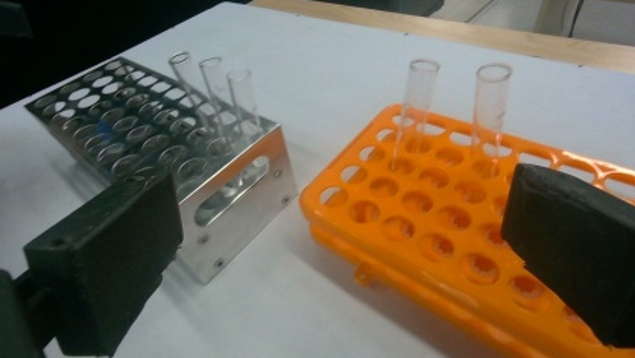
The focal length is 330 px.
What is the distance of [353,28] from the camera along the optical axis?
485 millimetres

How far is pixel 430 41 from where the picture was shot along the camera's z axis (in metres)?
0.42

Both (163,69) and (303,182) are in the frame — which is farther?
(163,69)

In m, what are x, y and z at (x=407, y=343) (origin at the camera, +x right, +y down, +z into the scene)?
(0.052, 0.094, 0.188)

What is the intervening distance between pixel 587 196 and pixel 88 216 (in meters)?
0.10

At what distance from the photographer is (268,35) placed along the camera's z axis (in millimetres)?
508

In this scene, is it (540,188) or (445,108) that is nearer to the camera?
(540,188)

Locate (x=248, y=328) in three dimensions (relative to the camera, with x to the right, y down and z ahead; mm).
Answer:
(-43, 94, 207)

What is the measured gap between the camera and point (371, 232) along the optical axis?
18.4 cm

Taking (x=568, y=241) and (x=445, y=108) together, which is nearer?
(x=568, y=241)

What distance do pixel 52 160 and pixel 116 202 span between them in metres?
0.40

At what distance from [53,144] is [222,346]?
13.40 inches

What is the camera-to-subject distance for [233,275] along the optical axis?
0.23 m

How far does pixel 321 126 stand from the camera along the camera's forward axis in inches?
13.21

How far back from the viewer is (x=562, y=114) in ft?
0.97

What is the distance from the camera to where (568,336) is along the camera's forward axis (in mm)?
136

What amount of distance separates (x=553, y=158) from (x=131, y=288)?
0.760 feet
